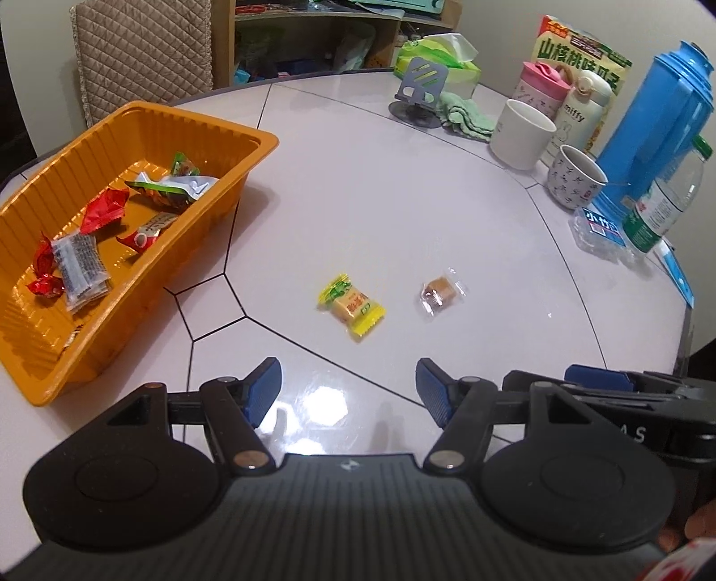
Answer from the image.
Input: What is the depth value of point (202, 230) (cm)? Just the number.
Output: 25.3
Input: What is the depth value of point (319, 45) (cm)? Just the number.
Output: 116.4
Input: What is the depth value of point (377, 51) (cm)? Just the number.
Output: 102.5
